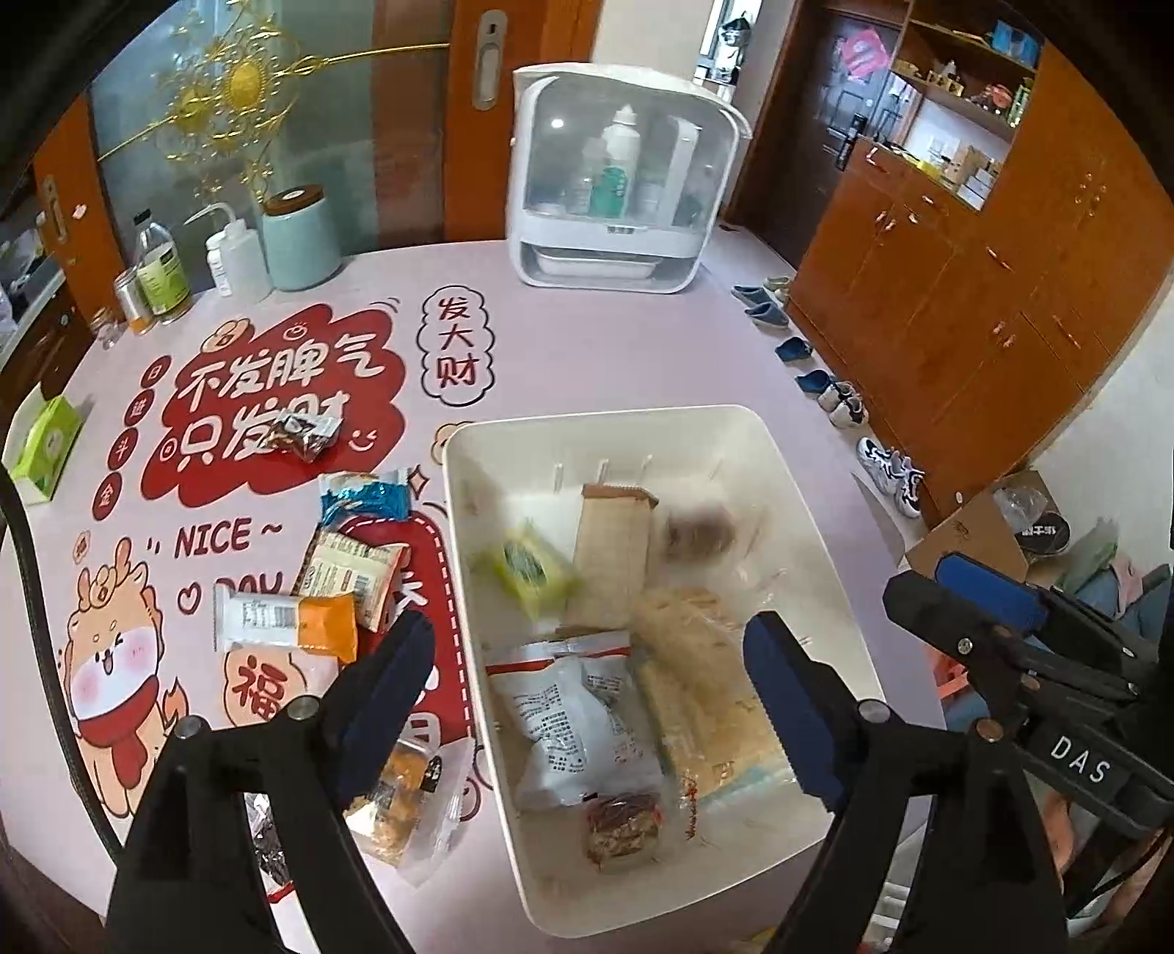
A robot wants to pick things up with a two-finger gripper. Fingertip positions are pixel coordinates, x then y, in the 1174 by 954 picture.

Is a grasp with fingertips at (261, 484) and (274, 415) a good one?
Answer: No

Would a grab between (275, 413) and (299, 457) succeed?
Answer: No

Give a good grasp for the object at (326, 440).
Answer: [[282, 462], [316, 412]]

